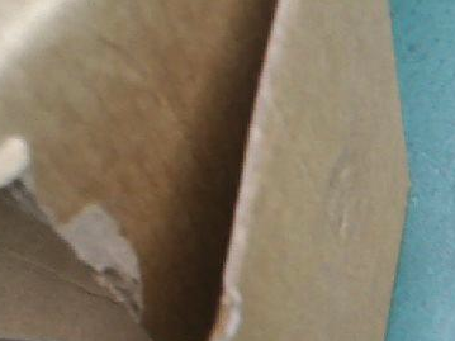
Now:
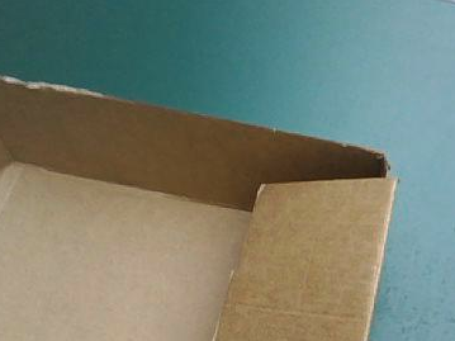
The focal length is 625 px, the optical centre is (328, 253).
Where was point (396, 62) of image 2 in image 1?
out of view
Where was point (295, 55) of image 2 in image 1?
out of view
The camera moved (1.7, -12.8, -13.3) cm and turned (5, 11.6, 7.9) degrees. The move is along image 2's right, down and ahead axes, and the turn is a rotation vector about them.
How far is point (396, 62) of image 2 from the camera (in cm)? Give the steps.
Same point in image 1: out of view, so can't triangulate
Depth by eye ≈ 52.5 cm
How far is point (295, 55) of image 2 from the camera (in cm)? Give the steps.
Same point in image 1: out of view, so can't triangulate
Depth by eye ≈ 52.5 cm
